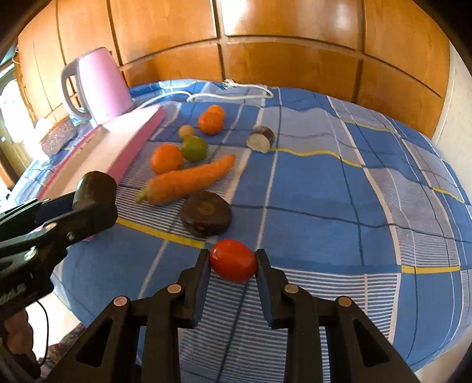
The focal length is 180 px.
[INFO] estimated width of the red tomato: 3.0 cm
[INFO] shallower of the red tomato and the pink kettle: The red tomato
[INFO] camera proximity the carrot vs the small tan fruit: The carrot
